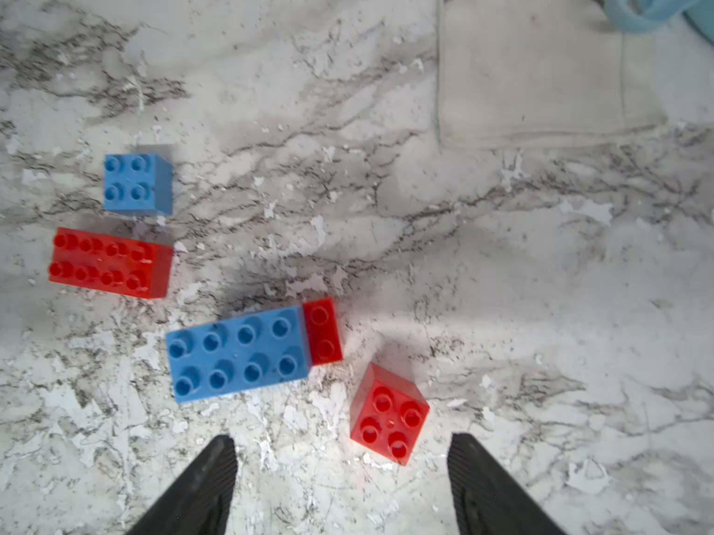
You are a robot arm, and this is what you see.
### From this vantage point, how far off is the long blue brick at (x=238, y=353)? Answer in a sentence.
The depth of the long blue brick at (x=238, y=353) is 145mm.

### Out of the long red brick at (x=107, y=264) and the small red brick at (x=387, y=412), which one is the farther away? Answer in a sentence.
Looking at the long red brick at (x=107, y=264) and the small red brick at (x=387, y=412), the one further back is the long red brick.

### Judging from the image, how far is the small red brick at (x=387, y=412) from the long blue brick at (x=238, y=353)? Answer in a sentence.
The straight-line distance between the small red brick at (x=387, y=412) and the long blue brick at (x=238, y=353) is 78mm.

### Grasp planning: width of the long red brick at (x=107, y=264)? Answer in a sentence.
Side to side, the width of the long red brick at (x=107, y=264) is about 31mm.

